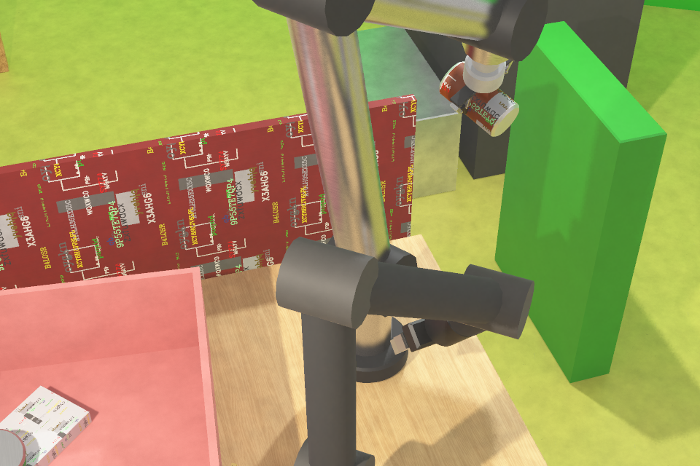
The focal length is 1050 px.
**closest to cam between the surface at (173, 446) and the surface at (471, 320)?**
the surface at (471, 320)

**How far away from the viewer does the surface at (57, 5) sit? Use metres. Round it.**
~4.5 m

**How far into the scene is the can at (482, 105), counting from the camera? Use metres. Round it.**
~1.7 m

**Distance from camera to the surface at (391, 183): does it exceed 4 m?**
no

**How far would I have to move to get from the can at (482, 105) to the surface at (173, 446) in a straight line? Use metres. Round it.**
~0.7 m

